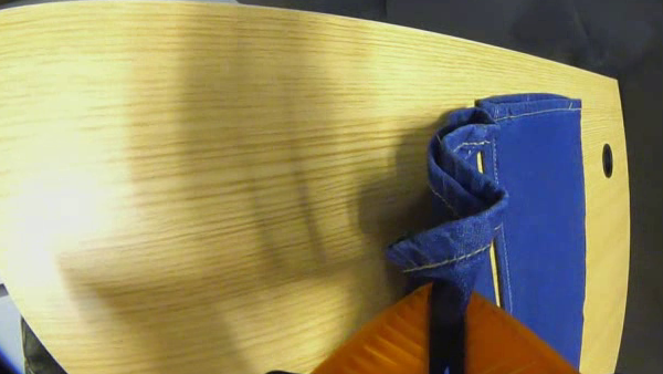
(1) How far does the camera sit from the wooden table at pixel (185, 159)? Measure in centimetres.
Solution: Roughly 15.5 centimetres.
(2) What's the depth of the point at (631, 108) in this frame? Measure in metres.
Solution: Roughly 0.520 metres.
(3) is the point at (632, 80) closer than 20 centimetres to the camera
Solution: No.
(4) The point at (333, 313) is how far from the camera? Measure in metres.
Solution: Roughly 0.199 metres.
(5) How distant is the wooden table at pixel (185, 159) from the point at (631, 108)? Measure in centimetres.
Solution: Roughly 79.1 centimetres.
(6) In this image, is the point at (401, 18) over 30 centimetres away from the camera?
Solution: Yes.
